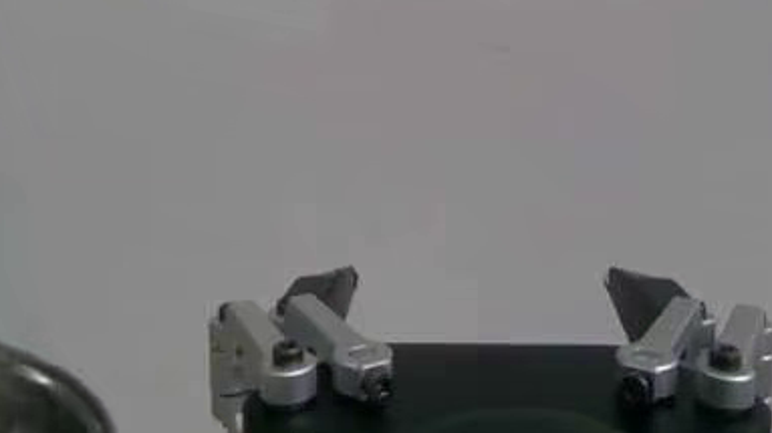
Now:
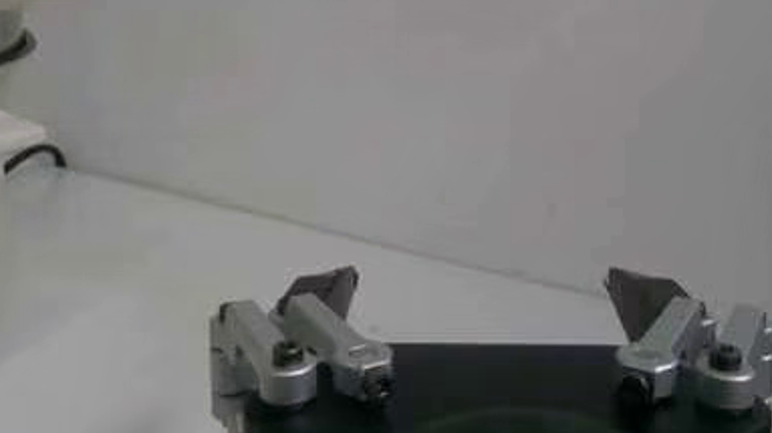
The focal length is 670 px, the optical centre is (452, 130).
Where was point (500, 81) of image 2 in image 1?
out of view
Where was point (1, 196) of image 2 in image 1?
out of view
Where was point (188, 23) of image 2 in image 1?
out of view
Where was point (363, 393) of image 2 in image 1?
on the gripper
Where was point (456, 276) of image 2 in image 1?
out of view
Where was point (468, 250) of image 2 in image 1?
out of view
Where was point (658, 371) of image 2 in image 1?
on the gripper
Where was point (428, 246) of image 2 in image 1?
out of view
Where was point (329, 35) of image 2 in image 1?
out of view
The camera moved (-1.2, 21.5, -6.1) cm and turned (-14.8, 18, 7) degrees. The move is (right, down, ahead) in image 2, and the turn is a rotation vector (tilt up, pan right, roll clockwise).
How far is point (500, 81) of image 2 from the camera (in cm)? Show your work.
In image 1: out of view, so can't triangulate
Depth ≈ 50.0 cm
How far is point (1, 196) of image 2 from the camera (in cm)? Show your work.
In image 1: out of view, so can't triangulate
Depth ≈ 33.7 cm
